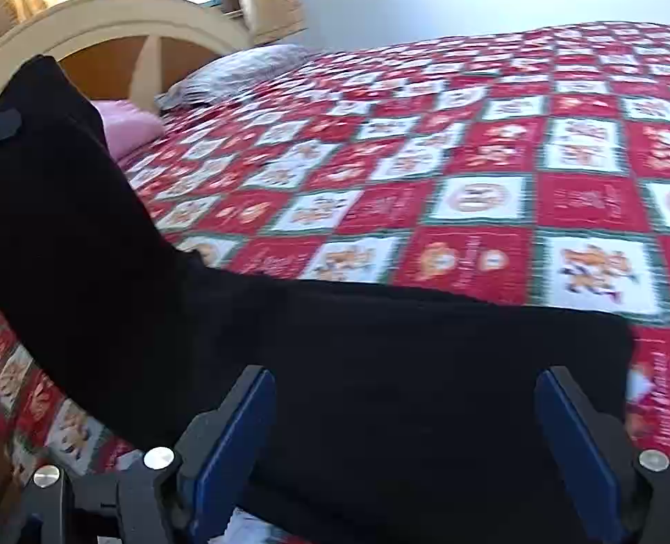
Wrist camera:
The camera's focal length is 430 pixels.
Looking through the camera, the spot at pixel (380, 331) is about 25 centimetres away.
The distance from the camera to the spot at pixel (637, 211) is 28 centimetres.
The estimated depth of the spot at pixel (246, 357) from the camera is 26 centimetres.
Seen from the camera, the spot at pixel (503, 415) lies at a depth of 18 centimetres.
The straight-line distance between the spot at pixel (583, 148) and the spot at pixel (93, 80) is 144 centimetres.
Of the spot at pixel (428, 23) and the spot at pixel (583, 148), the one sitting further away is the spot at pixel (428, 23).
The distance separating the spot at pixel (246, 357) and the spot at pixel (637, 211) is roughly 32 centimetres.
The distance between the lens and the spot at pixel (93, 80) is 117 centimetres.
